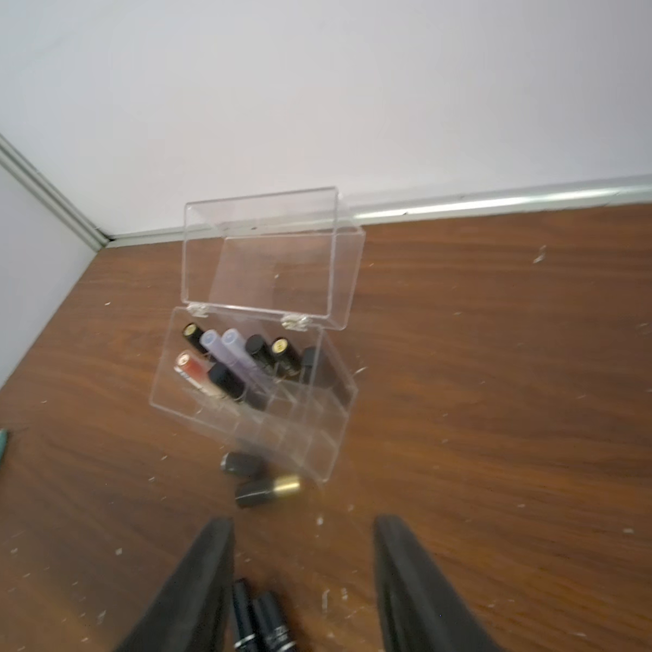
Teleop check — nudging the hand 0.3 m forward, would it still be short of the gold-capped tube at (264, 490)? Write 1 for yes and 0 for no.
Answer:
0
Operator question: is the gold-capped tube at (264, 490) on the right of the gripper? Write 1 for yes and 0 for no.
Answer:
0
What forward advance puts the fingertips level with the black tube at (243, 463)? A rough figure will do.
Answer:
0.20 m
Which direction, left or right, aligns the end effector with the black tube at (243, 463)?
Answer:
Left
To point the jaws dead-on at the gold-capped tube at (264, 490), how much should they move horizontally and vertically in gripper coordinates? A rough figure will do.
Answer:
Left by 0.02 m and down by 0.18 m
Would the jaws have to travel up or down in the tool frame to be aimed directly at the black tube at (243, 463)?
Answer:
Down
